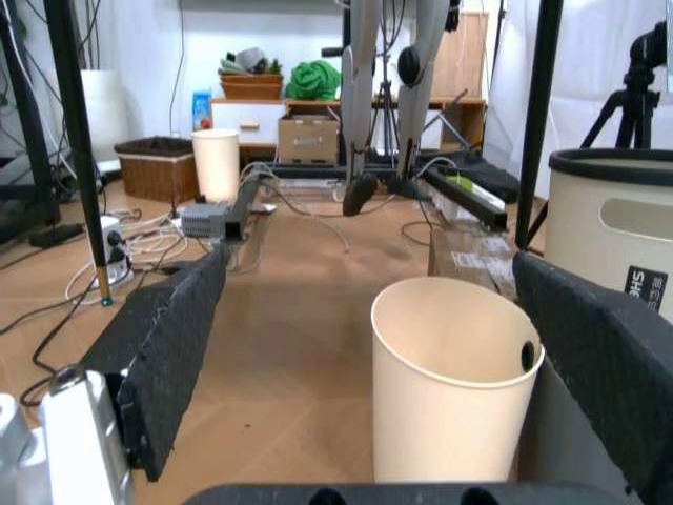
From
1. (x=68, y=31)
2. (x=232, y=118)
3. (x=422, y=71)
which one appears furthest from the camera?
(x=232, y=118)

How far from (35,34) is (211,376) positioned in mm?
2593

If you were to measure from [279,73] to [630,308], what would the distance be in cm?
230.2

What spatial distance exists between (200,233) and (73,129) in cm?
65.0

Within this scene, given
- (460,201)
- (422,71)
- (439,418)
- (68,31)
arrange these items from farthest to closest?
(460,201), (422,71), (68,31), (439,418)

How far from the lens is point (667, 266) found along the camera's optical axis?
12.29 inches

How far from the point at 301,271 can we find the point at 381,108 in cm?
138.1

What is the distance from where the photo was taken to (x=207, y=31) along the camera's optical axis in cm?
233.8

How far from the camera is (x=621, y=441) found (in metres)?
0.077

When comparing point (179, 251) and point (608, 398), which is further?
point (179, 251)

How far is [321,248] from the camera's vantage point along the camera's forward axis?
139.9 cm

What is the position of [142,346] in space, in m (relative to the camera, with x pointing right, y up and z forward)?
(-0.041, -0.015, 0.073)

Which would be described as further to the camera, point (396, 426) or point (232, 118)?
point (232, 118)

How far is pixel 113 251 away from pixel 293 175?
0.955 meters

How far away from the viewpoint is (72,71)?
31.07 inches

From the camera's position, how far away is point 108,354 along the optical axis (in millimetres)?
72

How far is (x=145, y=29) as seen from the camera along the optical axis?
2310mm

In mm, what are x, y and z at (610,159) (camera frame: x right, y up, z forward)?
(393, 97, 480)

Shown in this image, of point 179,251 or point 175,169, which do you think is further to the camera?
point 175,169

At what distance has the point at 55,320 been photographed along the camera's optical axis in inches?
37.24

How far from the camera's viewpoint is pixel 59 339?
0.884 m

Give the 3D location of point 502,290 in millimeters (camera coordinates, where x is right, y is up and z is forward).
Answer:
(321, -57, 647)

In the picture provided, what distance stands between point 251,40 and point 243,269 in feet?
5.379
